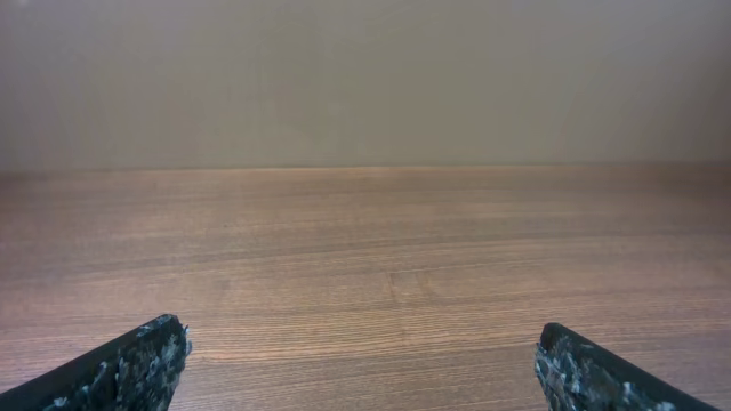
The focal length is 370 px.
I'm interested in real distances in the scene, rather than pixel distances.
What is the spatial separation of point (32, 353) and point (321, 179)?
38.6cm

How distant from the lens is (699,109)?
0.665 m

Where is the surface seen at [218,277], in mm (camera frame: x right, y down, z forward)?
(-149, 72, 373)

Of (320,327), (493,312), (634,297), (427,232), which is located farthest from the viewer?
(427,232)

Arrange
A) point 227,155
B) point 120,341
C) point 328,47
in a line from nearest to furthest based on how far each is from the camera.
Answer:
point 120,341 < point 328,47 < point 227,155

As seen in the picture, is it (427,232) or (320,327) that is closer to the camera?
(320,327)

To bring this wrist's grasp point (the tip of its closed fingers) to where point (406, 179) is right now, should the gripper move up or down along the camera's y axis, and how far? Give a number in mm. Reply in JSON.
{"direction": "up", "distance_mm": 76}

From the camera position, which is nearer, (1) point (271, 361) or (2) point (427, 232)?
(1) point (271, 361)

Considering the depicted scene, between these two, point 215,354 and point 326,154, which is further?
point 326,154

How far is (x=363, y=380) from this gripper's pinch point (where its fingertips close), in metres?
0.209

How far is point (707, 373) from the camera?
29.6 cm

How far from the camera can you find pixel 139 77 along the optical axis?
531 millimetres

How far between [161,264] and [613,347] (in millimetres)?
439

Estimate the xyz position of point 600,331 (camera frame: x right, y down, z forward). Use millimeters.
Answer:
(211, 113, 330)

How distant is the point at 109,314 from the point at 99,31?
39.8cm

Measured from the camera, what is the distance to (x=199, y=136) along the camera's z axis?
0.582 meters

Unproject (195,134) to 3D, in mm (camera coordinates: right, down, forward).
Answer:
(-269, -114, 580)

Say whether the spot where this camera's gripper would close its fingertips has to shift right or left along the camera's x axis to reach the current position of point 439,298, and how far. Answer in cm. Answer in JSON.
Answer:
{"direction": "right", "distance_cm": 7.2}

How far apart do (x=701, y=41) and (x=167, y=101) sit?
0.862 metres

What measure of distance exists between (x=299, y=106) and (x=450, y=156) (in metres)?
0.272

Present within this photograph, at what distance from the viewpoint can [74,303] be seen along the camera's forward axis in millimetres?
335

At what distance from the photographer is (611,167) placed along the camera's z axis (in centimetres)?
67.4

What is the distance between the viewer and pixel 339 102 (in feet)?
1.914

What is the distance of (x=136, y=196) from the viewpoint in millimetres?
514

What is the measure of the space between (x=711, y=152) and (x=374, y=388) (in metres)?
0.834

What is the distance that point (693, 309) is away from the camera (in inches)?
14.11

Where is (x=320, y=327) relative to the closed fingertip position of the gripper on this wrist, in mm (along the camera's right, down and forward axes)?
(-39, 72, 228)
